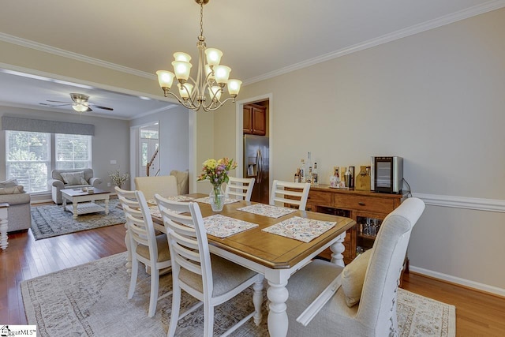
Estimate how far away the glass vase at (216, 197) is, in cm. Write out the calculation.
Edges: (217, 186), (216, 212)
True size ≈ 23.4 cm
Apparent size = √((217 - 216)² + (212 - 186)²) = 26 px
Focal length ≈ 230 px
Distance = focal length × true size / apparent size = 230 × 23.4 / 26 = 207.0 cm
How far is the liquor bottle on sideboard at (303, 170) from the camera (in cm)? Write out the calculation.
Edges: (302, 158), (303, 182)
True size ≈ 32.7 cm
Apparent size = √((303 - 302)² + (182 - 158)²) = 24 px
Distance = focal length × true size / apparent size = 230 × 32.7 / 24 = 313.4 cm
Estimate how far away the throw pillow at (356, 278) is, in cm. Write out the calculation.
Edges: (364, 251), (350, 307)
True size ≈ 29.2 cm
Apparent size = √((364 - 350)² + (307 - 251)²) = 58 px
Distance = focal length × true size / apparent size = 230 × 29.2 / 58 = 115.8 cm
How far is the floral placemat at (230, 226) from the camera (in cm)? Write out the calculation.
Edges: (203, 218), (249, 229)
True size ≈ 34.5 cm
Apparent size = √((249 - 203)² + (229 - 218)²) = 47 px
Distance = focal length × true size / apparent size = 230 × 34.5 / 47 = 168.8 cm
